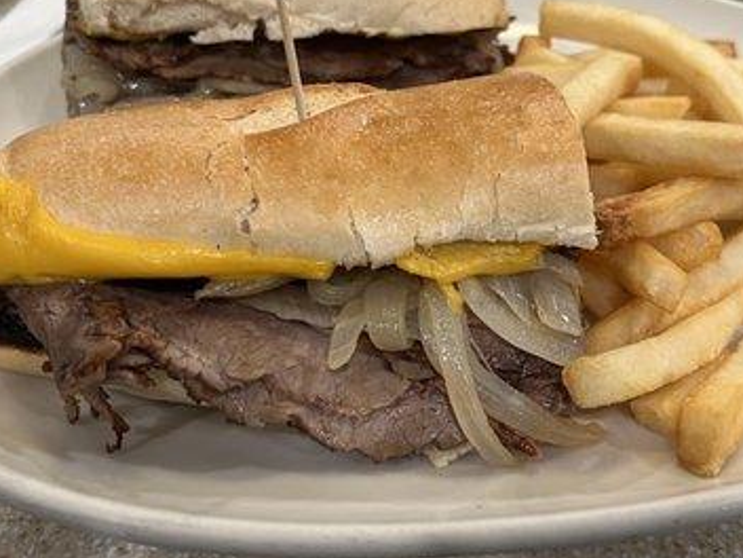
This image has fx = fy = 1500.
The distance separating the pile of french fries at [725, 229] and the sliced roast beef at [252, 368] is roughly 15.9 centimeters.
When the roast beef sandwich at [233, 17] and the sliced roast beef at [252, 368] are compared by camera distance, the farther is the roast beef sandwich.
